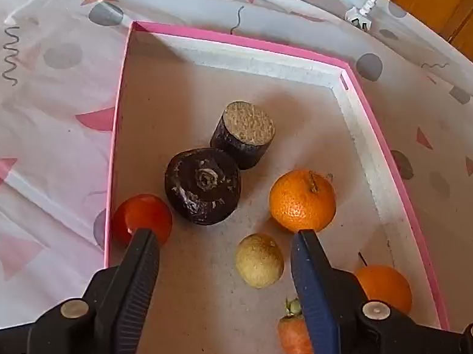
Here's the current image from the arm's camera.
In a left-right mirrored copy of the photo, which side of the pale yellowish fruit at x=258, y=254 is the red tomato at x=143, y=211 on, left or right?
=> right
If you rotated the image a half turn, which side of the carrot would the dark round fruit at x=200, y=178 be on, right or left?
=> right
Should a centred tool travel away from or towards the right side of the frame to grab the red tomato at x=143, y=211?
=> away from
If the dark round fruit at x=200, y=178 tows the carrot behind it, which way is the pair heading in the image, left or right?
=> left
